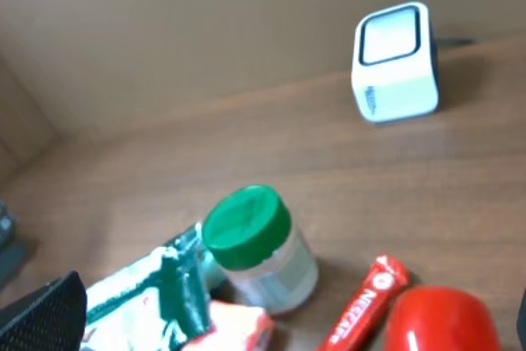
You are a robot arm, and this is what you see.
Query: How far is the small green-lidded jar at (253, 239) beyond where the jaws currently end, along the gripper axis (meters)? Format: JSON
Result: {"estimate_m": 0.181}
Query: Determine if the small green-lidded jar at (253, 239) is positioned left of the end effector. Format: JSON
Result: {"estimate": true}
